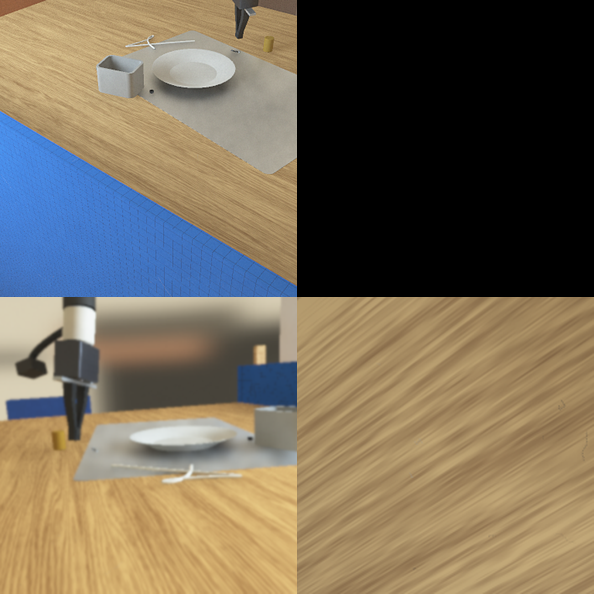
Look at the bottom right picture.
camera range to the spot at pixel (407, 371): 15.7 centimeters
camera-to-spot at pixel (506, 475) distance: 15.2 centimeters
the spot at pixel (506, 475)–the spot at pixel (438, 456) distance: 1.8 centimeters
